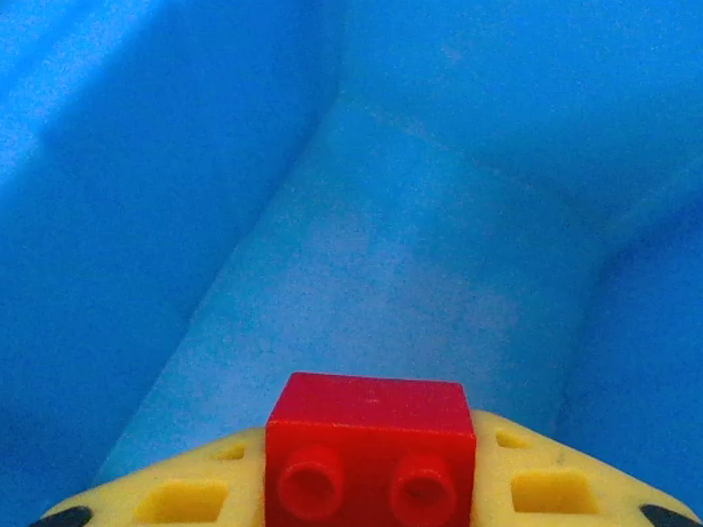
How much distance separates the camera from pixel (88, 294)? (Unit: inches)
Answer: I'd say 4.4 in.
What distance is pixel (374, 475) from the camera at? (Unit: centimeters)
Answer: It's roughly 7.2 cm from the lens.
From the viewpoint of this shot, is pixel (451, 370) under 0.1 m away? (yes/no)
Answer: no
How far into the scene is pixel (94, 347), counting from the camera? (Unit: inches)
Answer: It's about 4.9 in away.
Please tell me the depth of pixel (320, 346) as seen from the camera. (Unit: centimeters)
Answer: 18.0 cm, roughly.
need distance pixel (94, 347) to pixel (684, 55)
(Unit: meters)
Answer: The distance is about 0.169 m.
